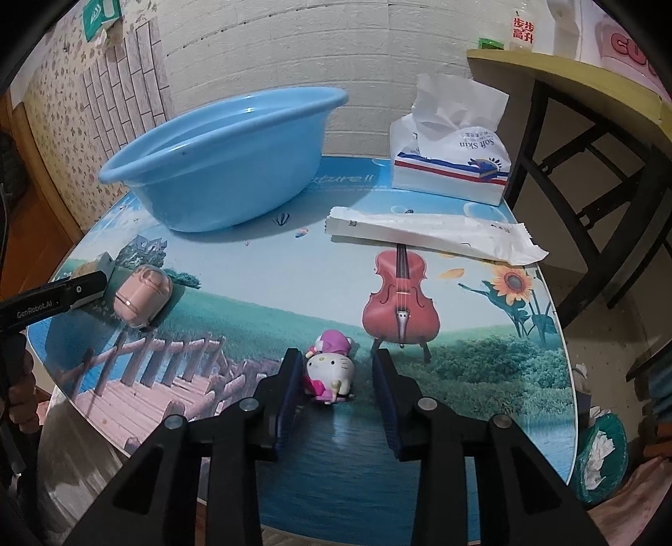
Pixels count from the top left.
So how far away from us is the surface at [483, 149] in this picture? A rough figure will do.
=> Approx. 20 cm
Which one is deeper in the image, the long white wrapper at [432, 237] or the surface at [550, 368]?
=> The long white wrapper at [432, 237]
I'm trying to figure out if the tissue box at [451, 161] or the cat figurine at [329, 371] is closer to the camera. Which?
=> The cat figurine
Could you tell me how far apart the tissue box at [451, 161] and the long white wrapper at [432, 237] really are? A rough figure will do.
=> Approx. 10 cm
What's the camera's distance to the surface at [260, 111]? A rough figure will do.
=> Approx. 27 cm
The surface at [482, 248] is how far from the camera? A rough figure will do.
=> Approx. 17 cm
